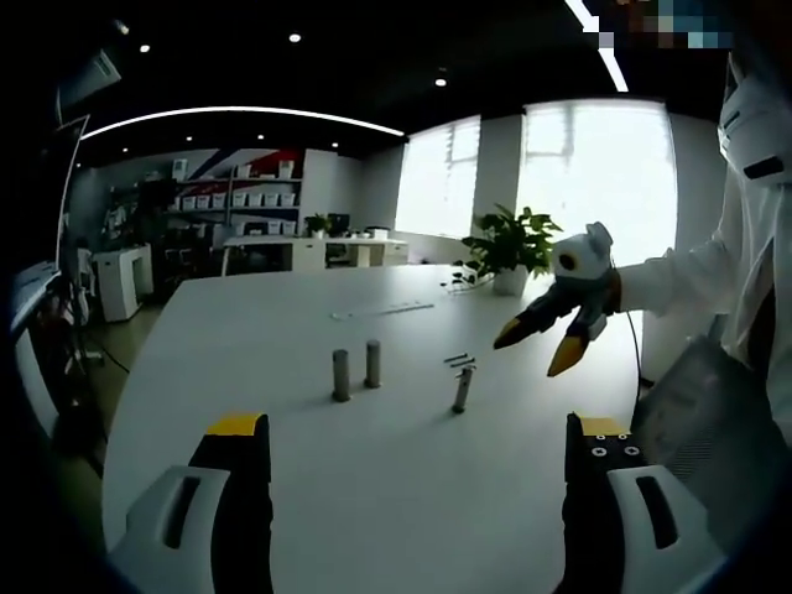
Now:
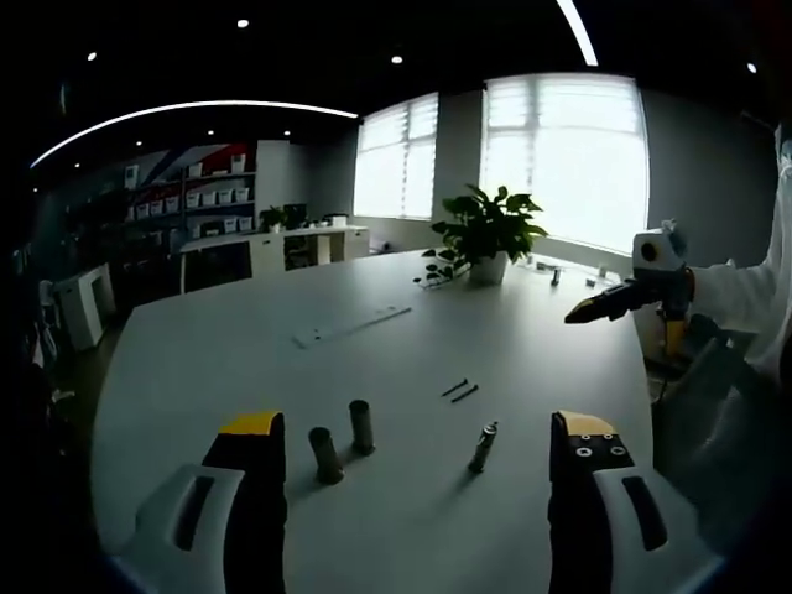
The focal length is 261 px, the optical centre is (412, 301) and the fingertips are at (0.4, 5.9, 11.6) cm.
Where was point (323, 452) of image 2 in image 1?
[341, 369]
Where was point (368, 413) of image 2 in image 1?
[379, 354]
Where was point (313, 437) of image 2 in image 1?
[336, 357]
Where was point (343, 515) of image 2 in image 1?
[343, 423]
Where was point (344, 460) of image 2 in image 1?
[354, 389]
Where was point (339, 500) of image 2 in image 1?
[343, 415]
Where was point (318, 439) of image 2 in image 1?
[339, 359]
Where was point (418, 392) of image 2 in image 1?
[425, 359]
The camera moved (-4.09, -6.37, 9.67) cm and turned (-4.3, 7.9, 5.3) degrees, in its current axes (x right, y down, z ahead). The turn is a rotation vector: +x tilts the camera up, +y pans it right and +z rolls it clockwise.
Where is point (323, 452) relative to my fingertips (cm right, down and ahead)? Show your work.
Match in image 1: (341, 369)
Lens distortion: too large to triangulate
Estimated depth ~ 18.8 cm
Right of the camera ~ -7.7 cm
Down from the camera ~ 13.0 cm
From the fingertips = (right, down, depth) - fingertips = (-7.7, 13.0, 18.8) - (0.4, 5.9, 11.6) = (-8.1, 7.1, 7.2) cm
Is that point where the fingertips would close? no
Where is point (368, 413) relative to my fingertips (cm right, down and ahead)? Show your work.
Match in image 1: (379, 354)
Lens distortion: too large to triangulate
Estimated depth ~ 23.1 cm
Right of the camera ~ -4.3 cm
Down from the camera ~ 10.7 cm
From the fingertips = (right, down, depth) - fingertips = (-4.3, 10.7, 23.1) - (0.4, 5.9, 11.6) = (-4.7, 4.8, 11.5) cm
Is that point where the fingertips would close? no
